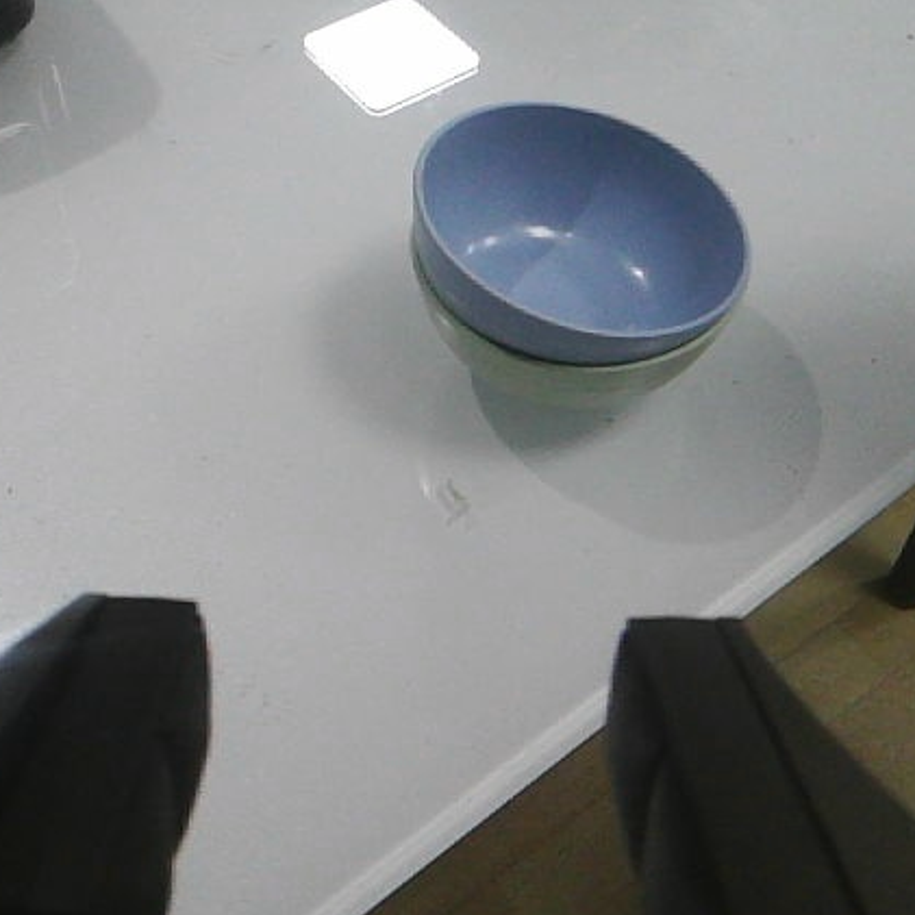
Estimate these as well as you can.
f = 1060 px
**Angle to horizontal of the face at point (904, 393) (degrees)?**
approx. 0 degrees

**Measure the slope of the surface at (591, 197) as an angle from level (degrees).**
approx. 55 degrees

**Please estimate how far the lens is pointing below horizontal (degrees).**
approx. 55 degrees

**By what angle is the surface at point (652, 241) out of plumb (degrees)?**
approx. 40 degrees

